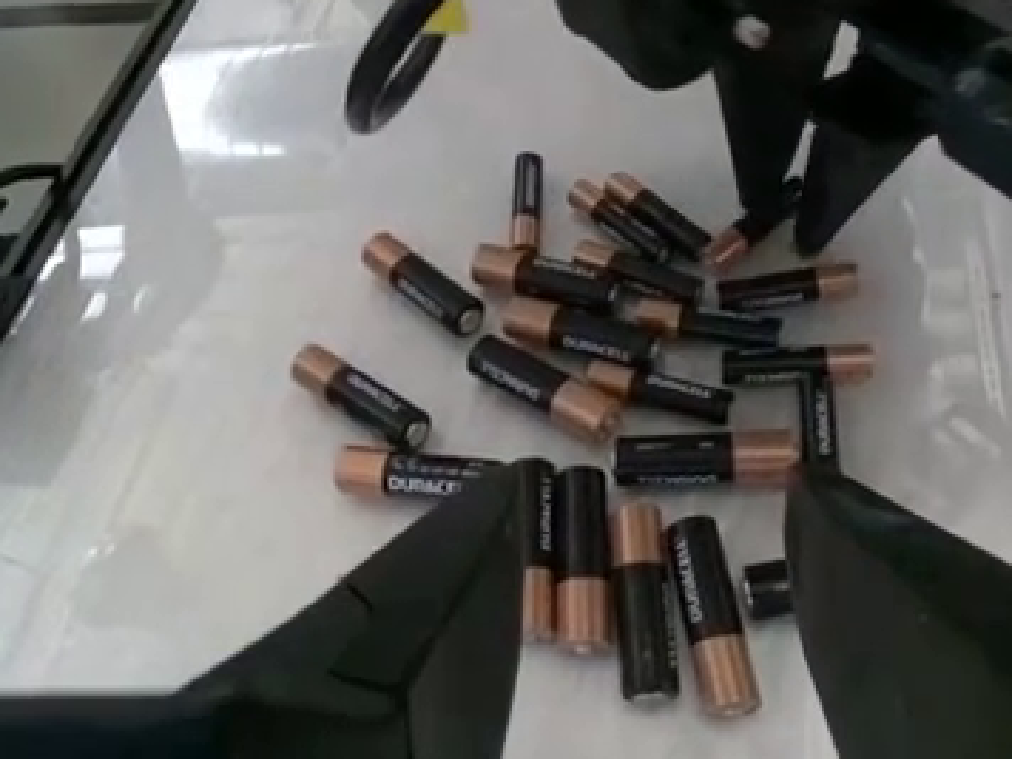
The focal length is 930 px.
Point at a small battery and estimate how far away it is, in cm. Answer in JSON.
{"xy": [584, 541], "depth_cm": 23.9}
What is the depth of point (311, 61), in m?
0.393
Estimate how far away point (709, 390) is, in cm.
26.1
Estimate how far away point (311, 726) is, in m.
0.042
